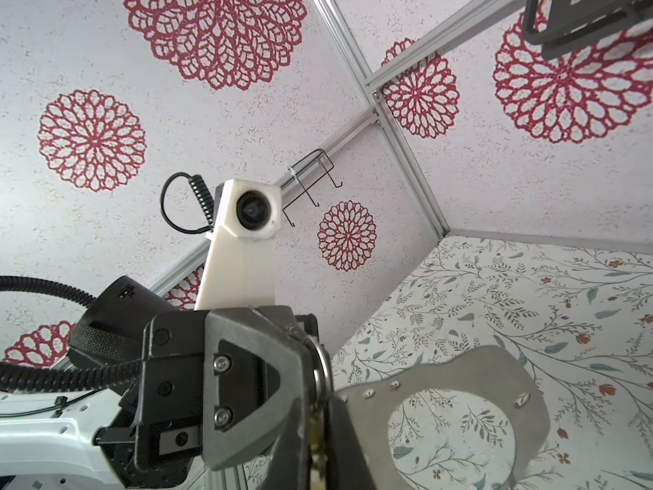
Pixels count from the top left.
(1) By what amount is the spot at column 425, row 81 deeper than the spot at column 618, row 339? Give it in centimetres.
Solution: 23.0 cm
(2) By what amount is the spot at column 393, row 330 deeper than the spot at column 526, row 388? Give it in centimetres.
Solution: 23.9 cm
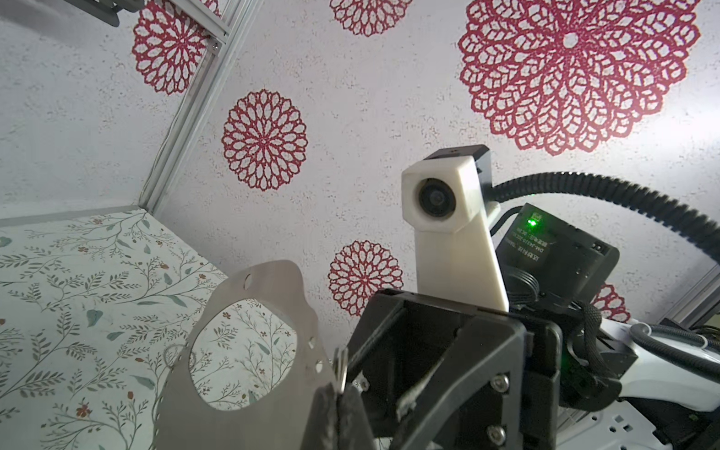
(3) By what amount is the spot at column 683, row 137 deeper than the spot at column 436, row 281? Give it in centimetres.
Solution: 40.3 cm
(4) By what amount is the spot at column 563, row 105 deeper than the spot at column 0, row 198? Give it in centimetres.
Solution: 17.2 cm
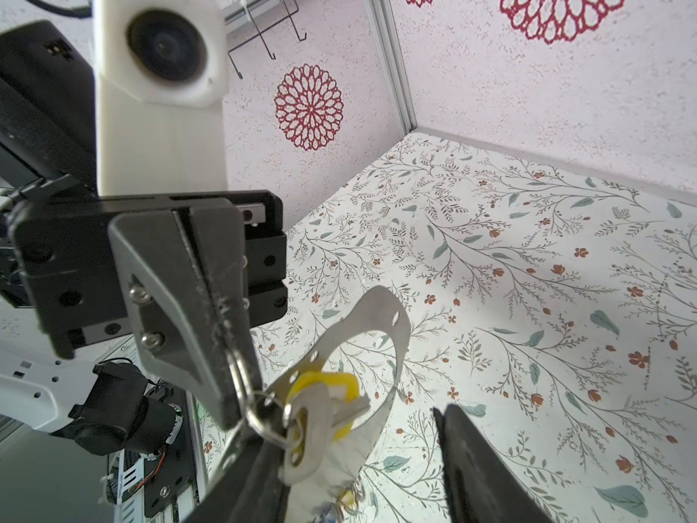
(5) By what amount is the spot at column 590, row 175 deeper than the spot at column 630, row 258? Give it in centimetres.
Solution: 10.0 cm
